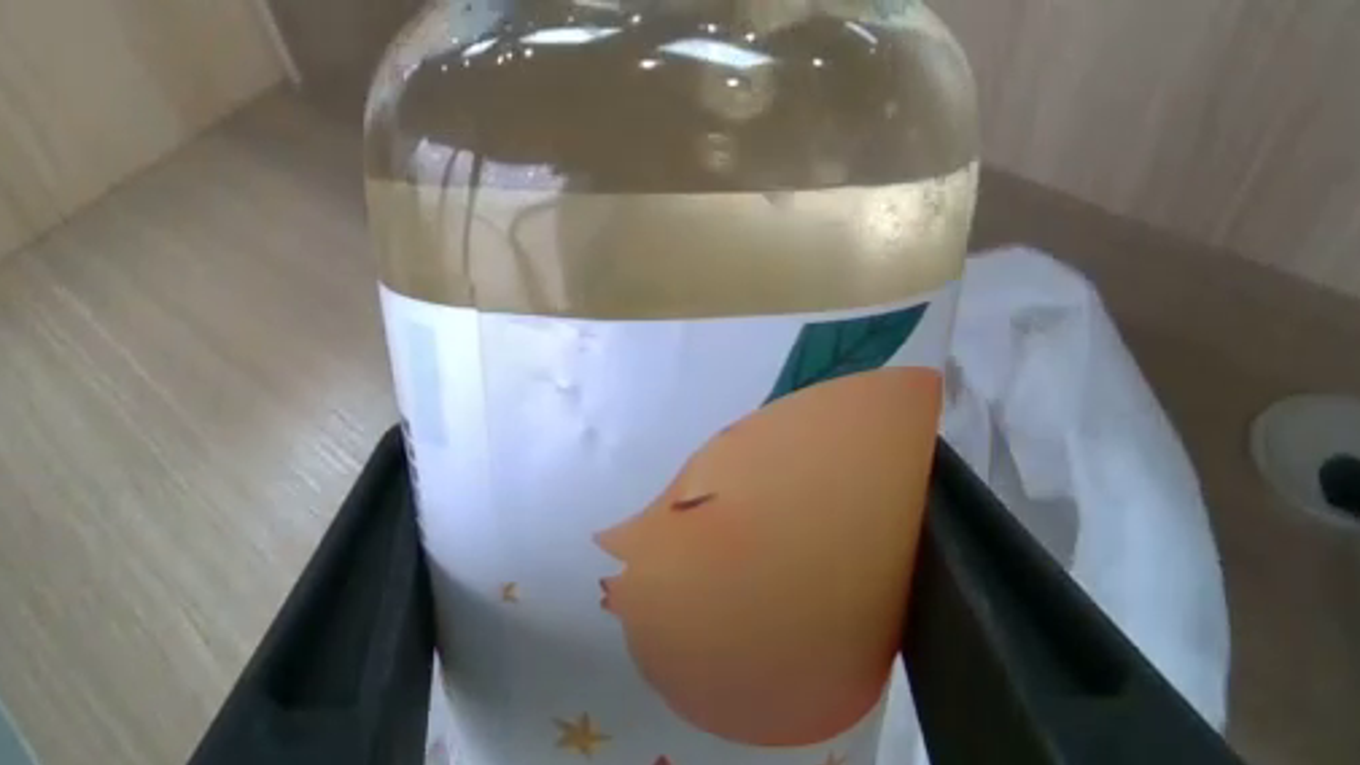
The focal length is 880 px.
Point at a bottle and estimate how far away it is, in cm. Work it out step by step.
Pixel: (677, 540)
Endpoints: (416, 467), (927, 467)
Size in pixels = 927 - 416 = 511 px
Actual size: about 5.3 cm
Depth = focal length * actual size / size in pixels = 880 * 5.3 / 511 = 9.1 cm
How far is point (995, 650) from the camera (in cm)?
8.3
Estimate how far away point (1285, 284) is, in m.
0.352
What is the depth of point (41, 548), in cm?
37.6
